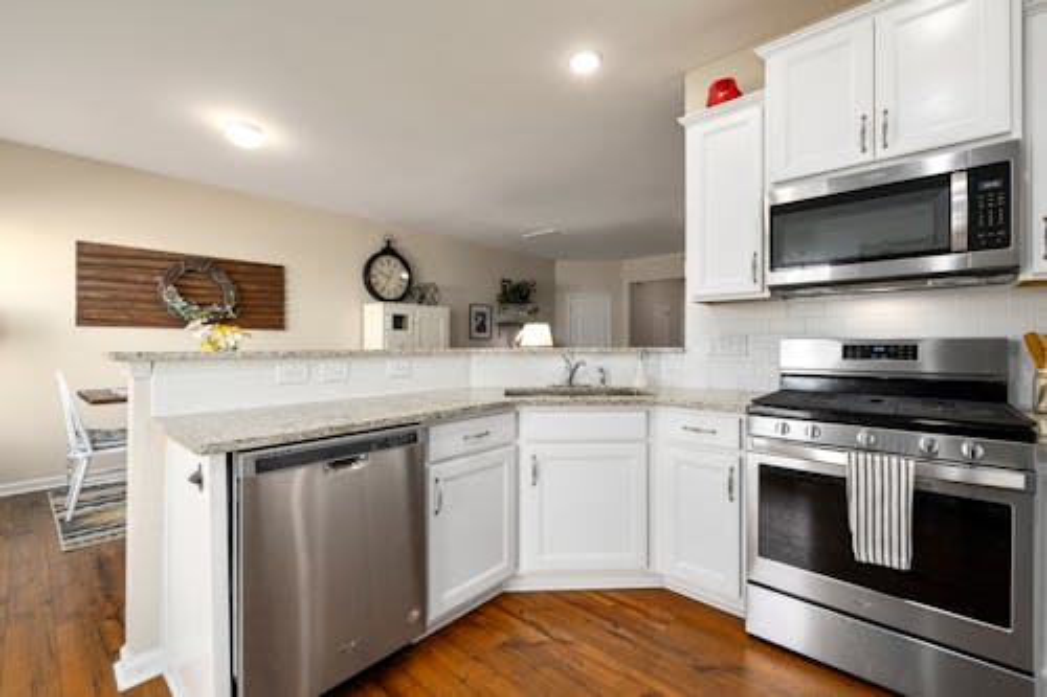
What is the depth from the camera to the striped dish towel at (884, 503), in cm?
152.8
